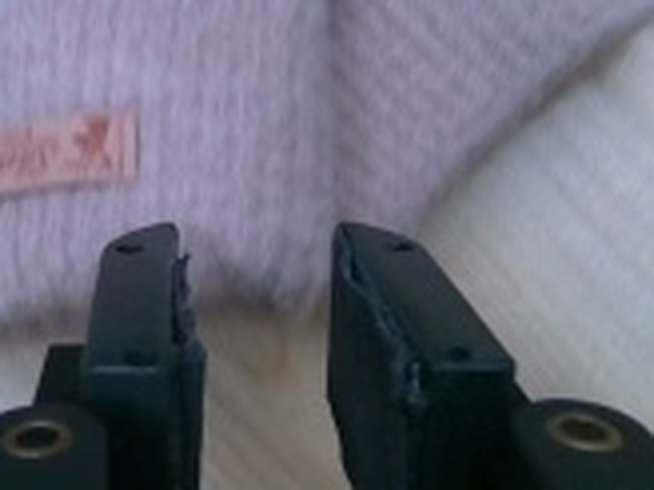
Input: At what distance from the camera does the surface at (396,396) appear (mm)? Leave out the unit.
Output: 78
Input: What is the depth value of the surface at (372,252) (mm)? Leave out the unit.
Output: 95
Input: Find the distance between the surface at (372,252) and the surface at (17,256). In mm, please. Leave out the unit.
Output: 63
